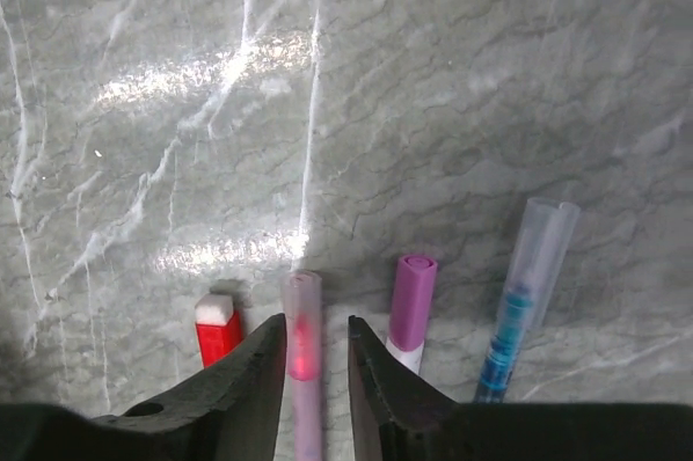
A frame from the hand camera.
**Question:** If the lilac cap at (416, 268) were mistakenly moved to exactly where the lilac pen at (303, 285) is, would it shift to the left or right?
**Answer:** Left

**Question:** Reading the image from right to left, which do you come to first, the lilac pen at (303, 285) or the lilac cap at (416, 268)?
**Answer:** The lilac cap

